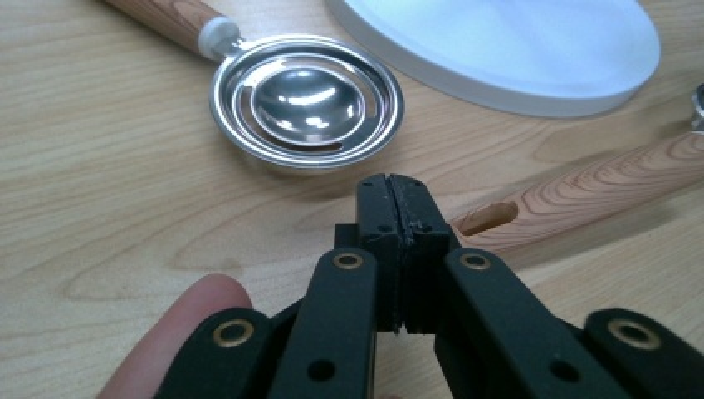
Could you estimate how far pixel column 85, row 67 is from the camera?
(a) 10 cm
(b) 6 cm
(c) 4 cm
(d) 15 cm
Answer: (d) 15 cm
I'm wondering how far the metal measuring spoon at pixel column 306, row 103 is from pixel column 85, row 67.
(a) 4 cm
(b) 1 cm
(c) 2 cm
(d) 9 cm
Answer: (d) 9 cm
depth from camera for the metal measuring spoon at pixel column 306, row 103
(a) 21 cm
(b) 14 cm
(c) 32 cm
(d) 50 cm
Answer: (b) 14 cm
Quick one: pixel column 573, row 115 nearer the lens than pixel column 660, row 85?
(a) Yes
(b) No
Answer: (a) Yes
How far is pixel column 573, row 115 from pixel column 319, row 243?
(a) 22 cm
(b) 14 cm
(c) 33 cm
(d) 9 cm
Answer: (b) 14 cm
Give me the range from the camera to pixel column 319, row 243.
(a) 24 cm
(b) 12 cm
Answer: (b) 12 cm
Work out which of pixel column 274, row 93 and pixel column 500, row 45 is closer to the camera.
(a) pixel column 274, row 93
(b) pixel column 500, row 45
Answer: (a) pixel column 274, row 93
Give me the range from the camera to pixel column 397, row 275.
(a) 4 cm
(b) 2 cm
(c) 8 cm
(d) 1 cm
Answer: (c) 8 cm
